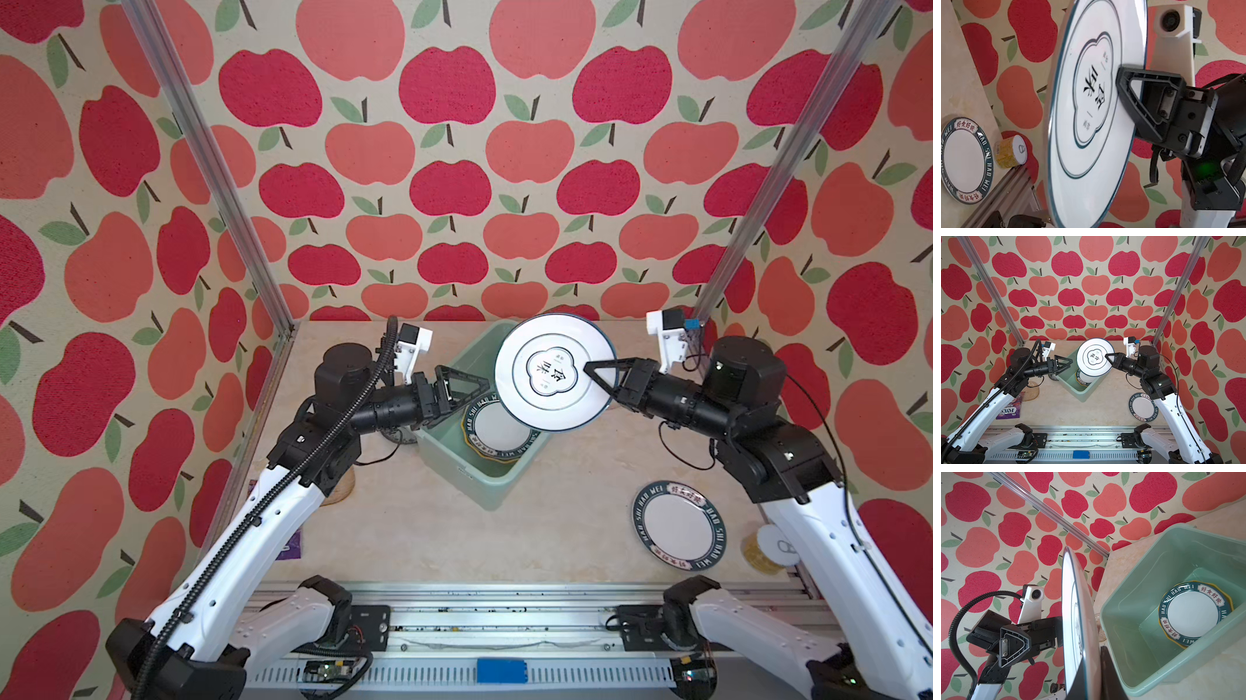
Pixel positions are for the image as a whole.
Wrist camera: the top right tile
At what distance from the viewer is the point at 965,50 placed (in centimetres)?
69.0

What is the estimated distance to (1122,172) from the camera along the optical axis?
247mm

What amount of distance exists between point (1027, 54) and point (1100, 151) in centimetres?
61.4

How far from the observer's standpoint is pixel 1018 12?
73.0 centimetres

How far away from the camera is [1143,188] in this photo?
2.699ft

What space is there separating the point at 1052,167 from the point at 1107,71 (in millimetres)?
96

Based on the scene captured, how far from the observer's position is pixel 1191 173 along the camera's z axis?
379mm

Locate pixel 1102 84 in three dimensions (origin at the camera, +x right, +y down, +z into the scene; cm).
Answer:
(0.5, -2.1, 20.2)

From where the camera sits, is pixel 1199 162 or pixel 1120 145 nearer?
pixel 1120 145

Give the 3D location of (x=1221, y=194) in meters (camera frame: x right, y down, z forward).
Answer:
(0.149, 0.087, 0.369)

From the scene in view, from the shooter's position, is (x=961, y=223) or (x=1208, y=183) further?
(x=961, y=223)

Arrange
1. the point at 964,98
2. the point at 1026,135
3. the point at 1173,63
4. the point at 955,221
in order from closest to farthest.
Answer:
1. the point at 1173,63
2. the point at 955,221
3. the point at 964,98
4. the point at 1026,135

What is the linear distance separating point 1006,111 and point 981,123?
0.14 m

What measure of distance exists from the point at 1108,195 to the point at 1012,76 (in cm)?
64.1

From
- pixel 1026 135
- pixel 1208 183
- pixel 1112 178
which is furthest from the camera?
pixel 1026 135

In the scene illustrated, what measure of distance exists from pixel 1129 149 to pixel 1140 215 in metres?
0.64

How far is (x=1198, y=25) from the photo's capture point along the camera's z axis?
1.022ft

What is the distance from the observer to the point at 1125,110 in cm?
25.9

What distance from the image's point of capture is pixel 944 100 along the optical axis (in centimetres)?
56.5

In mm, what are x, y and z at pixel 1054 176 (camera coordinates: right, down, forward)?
(-21, 29, 138)

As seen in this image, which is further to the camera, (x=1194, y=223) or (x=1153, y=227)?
(x=1153, y=227)

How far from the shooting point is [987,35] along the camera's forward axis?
0.76m

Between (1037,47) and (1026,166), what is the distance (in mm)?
356
